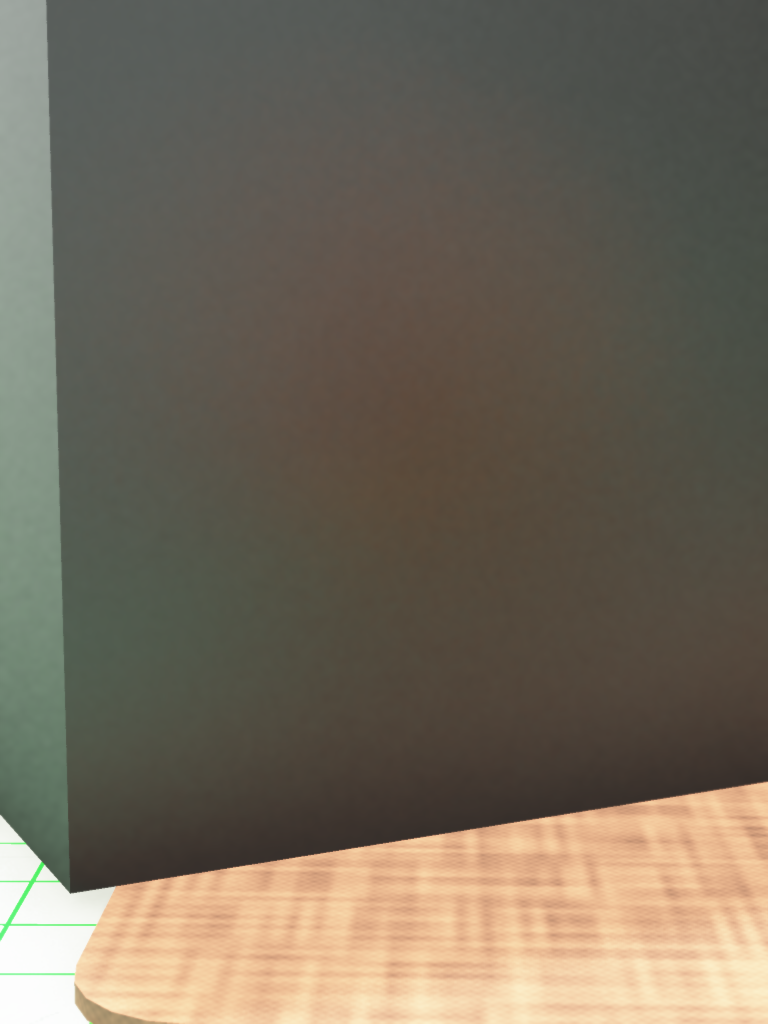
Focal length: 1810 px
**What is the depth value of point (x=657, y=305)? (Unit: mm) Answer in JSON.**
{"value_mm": 248}

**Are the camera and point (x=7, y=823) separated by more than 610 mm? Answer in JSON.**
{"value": false}

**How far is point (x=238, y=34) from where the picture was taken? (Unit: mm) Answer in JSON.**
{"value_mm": 217}

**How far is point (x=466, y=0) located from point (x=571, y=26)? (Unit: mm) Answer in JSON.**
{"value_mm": 16}

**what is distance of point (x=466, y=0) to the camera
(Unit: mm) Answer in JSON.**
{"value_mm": 229}

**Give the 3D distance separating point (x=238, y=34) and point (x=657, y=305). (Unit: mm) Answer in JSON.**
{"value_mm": 70}

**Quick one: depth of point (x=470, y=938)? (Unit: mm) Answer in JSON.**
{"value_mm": 208}

